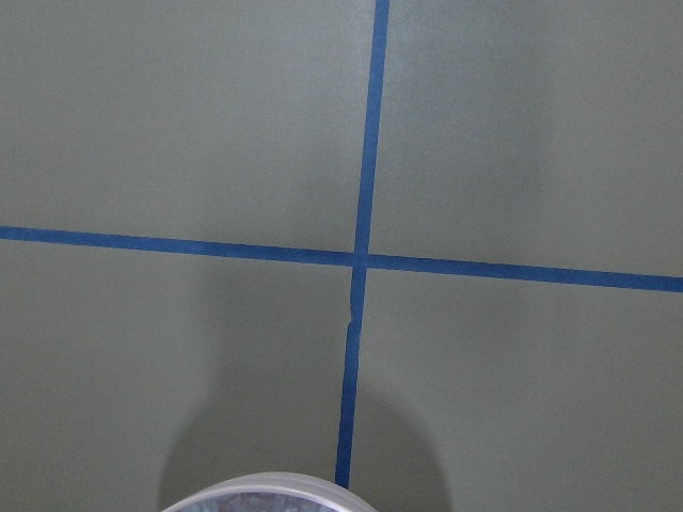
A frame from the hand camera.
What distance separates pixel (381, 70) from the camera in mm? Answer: 357 mm
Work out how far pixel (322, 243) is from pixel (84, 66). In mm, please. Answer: 231 mm
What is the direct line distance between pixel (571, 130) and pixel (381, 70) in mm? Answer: 139 mm
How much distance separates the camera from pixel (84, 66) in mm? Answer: 379 mm
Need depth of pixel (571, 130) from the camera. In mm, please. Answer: 342 mm
